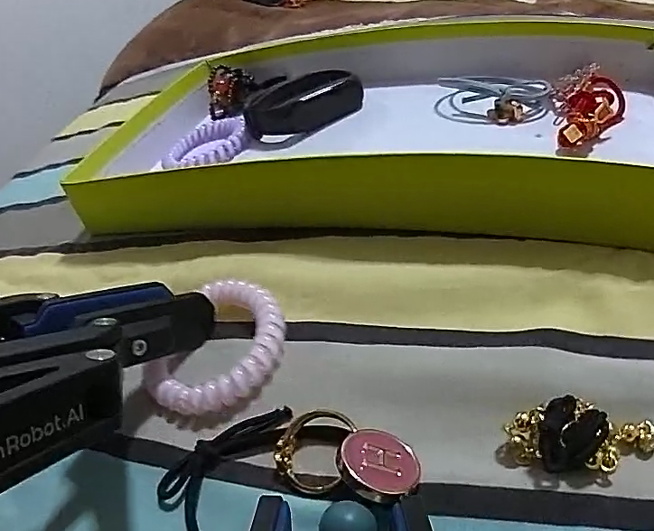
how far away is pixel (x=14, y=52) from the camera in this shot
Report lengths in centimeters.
Approx. 128.3 cm
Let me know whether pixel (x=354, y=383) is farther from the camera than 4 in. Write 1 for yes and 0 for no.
1
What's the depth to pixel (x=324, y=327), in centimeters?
Approx. 17.3 cm
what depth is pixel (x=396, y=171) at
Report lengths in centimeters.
Approx. 18.2 cm
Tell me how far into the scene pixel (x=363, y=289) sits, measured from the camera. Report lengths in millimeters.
Approx. 180 mm
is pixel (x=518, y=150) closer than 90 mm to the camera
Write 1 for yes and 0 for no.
0
